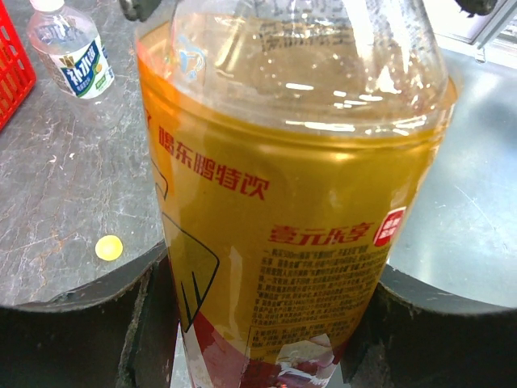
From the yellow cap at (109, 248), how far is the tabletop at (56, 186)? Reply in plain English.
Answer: Roughly 0.125 m in a straight line.
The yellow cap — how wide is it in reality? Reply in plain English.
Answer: Maybe 0.035 m.
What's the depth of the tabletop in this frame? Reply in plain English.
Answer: 0.433 m.
